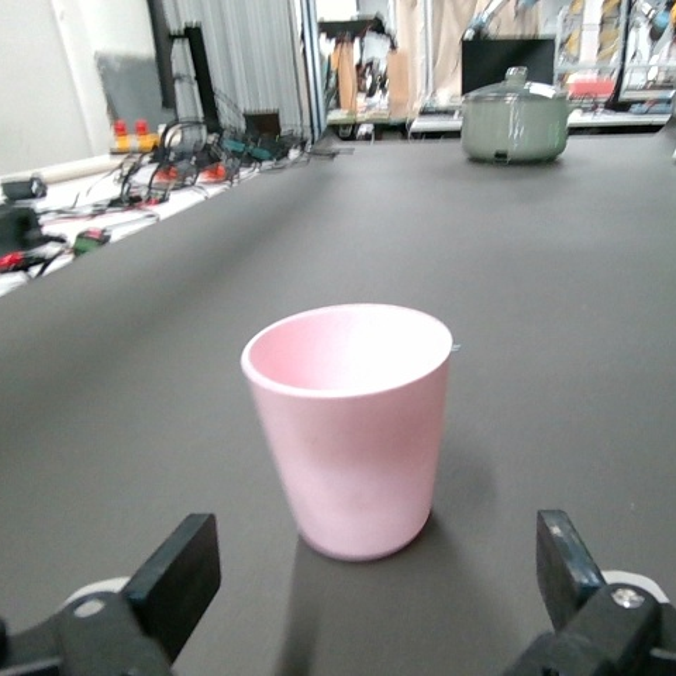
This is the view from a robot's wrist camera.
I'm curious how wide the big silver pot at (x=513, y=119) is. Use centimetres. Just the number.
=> 23.2
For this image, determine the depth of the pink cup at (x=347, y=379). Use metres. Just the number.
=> 0.236
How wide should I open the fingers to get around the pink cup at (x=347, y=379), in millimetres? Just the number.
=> 65
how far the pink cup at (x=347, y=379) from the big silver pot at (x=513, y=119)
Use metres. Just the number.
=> 1.088
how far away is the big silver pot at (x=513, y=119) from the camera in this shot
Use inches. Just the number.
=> 46.1
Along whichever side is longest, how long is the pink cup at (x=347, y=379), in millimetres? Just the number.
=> 101
